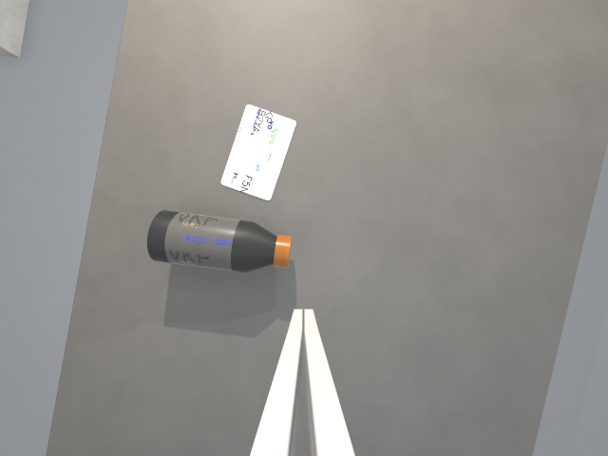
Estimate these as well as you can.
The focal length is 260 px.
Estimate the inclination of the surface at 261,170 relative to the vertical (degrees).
90°
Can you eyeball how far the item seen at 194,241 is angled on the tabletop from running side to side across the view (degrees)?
8°
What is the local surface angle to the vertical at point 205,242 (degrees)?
85°
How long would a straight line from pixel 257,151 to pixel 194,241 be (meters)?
0.11 meters
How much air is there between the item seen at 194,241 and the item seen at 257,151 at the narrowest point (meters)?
0.03 meters
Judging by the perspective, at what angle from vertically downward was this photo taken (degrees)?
2°
